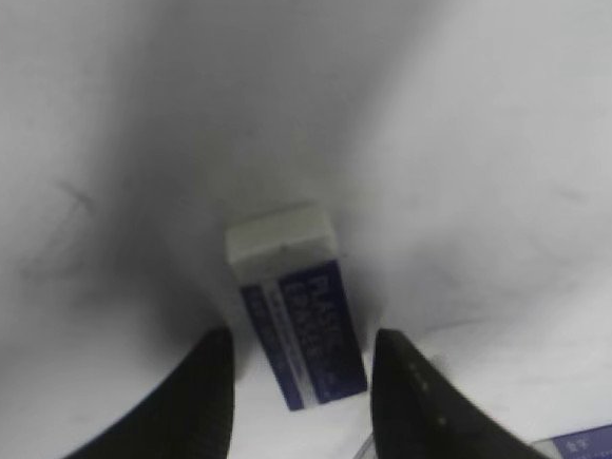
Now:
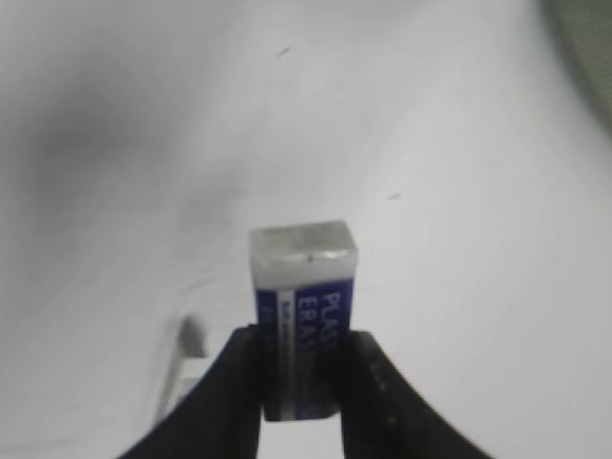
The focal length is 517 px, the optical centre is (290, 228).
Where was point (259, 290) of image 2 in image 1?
moved
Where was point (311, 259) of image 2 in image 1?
moved
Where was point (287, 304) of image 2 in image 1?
moved
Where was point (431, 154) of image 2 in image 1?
out of view
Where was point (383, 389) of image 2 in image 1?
on the gripper
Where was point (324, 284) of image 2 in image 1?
moved
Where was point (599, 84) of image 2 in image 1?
out of view
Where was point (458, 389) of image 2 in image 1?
out of view
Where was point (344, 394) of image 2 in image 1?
on the gripper
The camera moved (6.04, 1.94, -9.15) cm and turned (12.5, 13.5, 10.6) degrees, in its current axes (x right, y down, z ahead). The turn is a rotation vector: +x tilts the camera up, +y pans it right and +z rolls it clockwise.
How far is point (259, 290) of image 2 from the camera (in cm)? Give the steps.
In image 1: it moved, so can't triangulate
Depth by eye ≈ 10.0 cm
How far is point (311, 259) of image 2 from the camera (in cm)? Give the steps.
In image 1: it moved, so can't triangulate
Depth by eye ≈ 9.9 cm
